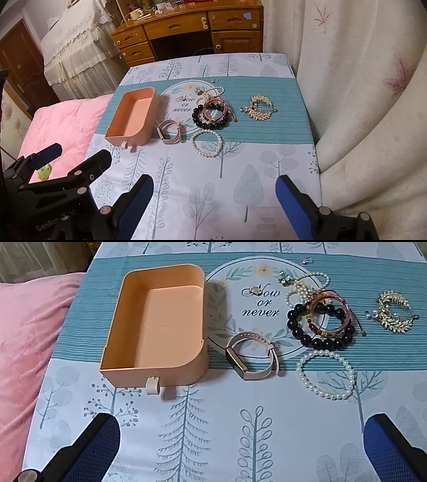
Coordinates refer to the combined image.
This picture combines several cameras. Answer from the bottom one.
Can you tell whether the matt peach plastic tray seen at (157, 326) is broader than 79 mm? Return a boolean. True
